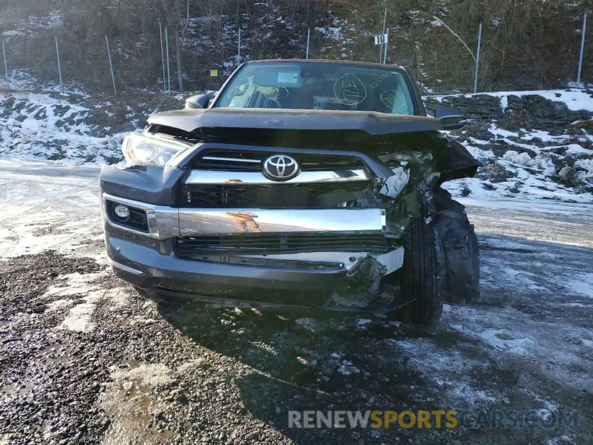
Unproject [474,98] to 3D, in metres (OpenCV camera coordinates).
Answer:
(5.12, -3.56, 12.73)

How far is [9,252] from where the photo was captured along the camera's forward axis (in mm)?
3924

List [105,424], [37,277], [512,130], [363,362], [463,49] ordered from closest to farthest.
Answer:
[105,424], [363,362], [37,277], [512,130], [463,49]

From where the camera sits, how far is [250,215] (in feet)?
6.82

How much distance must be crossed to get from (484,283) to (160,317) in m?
2.46

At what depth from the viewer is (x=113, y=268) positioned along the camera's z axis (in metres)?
2.38

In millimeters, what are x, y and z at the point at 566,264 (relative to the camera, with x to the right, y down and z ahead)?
(2472, 388, 4043)

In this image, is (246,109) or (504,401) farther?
(246,109)

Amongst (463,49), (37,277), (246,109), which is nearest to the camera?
(246,109)

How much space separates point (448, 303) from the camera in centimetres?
305

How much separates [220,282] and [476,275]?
1.71 metres

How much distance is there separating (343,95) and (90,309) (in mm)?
2465

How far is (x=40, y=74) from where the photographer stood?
21.8m

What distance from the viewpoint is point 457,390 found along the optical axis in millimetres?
2031

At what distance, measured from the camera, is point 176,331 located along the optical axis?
100 inches

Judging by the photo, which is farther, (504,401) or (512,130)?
(512,130)

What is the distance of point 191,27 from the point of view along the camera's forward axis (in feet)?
77.9

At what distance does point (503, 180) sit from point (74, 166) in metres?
9.21

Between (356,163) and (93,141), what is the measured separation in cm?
1223

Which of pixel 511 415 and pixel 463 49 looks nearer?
pixel 511 415

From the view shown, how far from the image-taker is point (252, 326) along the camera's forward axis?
2.62m

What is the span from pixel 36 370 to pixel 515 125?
12288mm

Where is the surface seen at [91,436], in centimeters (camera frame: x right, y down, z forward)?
(-78, 82, 168)
